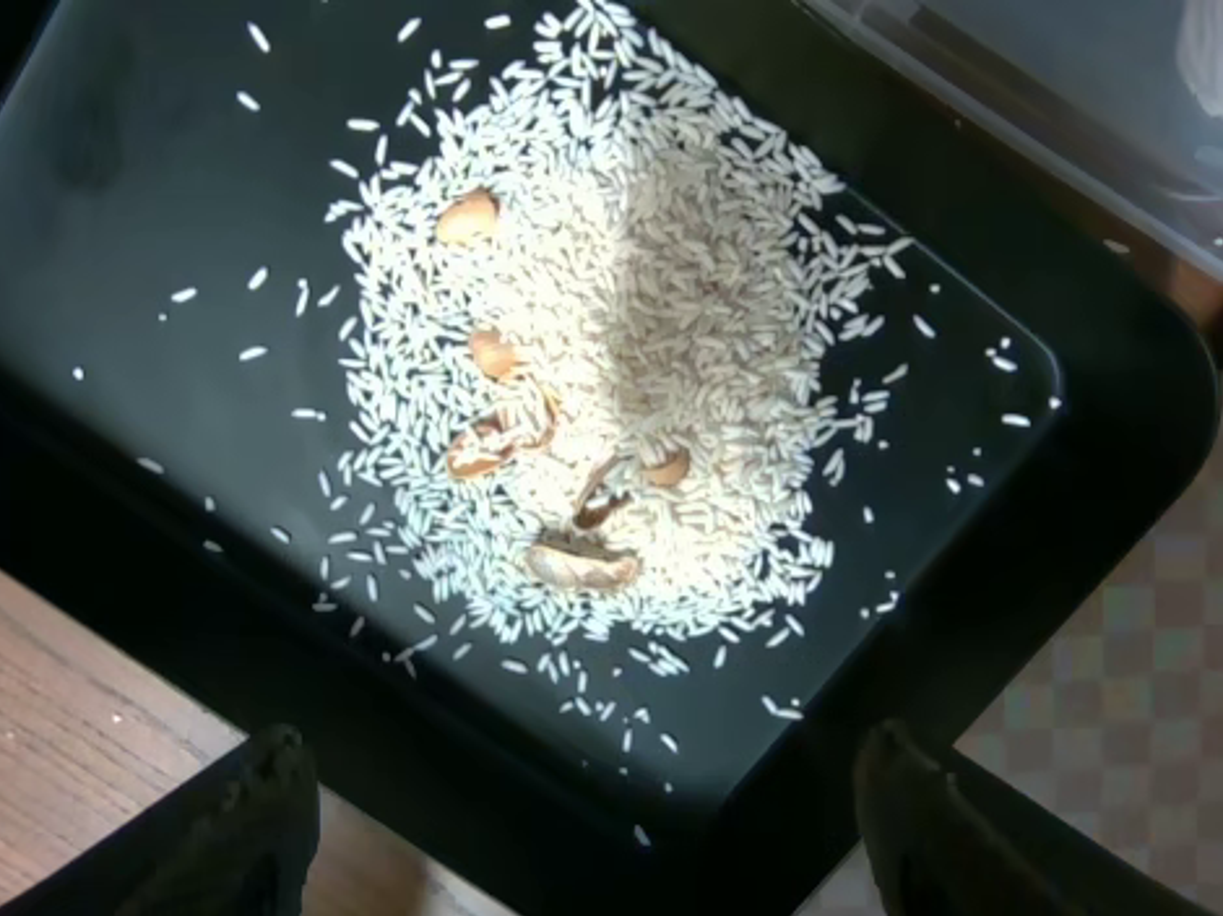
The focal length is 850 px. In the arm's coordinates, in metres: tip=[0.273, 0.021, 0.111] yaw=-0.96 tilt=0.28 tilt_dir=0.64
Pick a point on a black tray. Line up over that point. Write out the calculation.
Black tray: at (3, 454)
Spot straight below the gripper: (580, 525)
Gap right in the image ≈ -0.141 m
Gap up in the image ≈ 0.017 m
Image right, in the arm's axes = (cos(yaw), sin(yaw)) = (cos(-0.96), sin(-0.96)) = (0.574, -0.819)
Image up, in the arm's axes = (-sin(yaw), cos(yaw)) = (0.819, 0.574)
Move = gap right · image right + gap up · image up = -0.141 · (0.574, -0.819) + 0.017 · (0.819, 0.574) = (-0.067, 0.125) m
New position = tip + move = (0.273, 0.021) + (-0.067, 0.125) = (0.206, 0.146) m
Length of the move = √((-0.067)² + 0.125²) = 0.142 m
Lined up before moving (within 0.02 m)? 0.142 ≥ 0.02, so no
